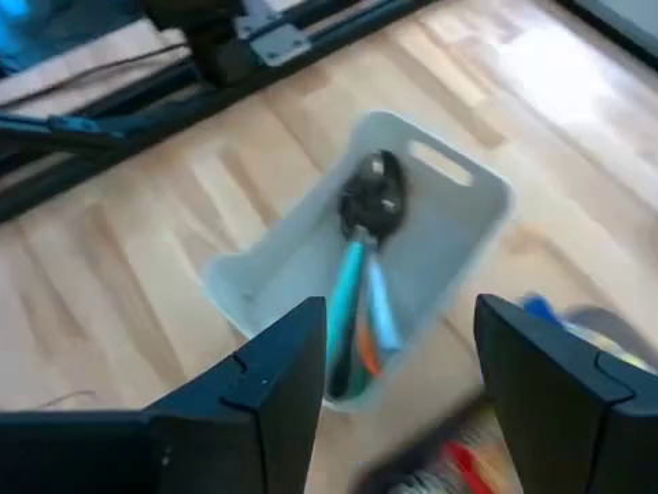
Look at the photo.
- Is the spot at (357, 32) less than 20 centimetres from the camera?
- No
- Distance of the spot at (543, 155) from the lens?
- 0.403 metres
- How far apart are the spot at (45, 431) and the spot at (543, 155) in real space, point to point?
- 0.441 metres
